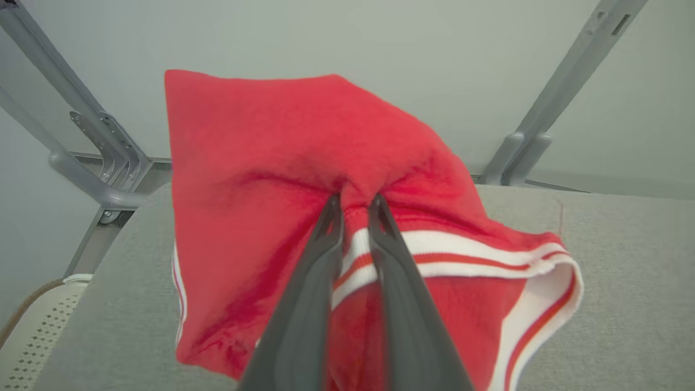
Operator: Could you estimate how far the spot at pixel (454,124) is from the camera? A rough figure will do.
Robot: about 575 mm
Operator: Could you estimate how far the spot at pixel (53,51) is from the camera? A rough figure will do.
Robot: about 482 mm
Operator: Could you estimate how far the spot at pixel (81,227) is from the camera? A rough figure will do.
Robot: about 587 mm
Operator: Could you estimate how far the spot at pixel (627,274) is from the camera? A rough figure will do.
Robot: about 277 mm
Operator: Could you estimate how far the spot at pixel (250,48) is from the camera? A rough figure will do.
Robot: about 472 mm
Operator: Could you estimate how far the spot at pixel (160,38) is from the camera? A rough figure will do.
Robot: about 464 mm
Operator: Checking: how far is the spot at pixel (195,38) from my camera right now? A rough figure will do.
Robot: about 463 mm
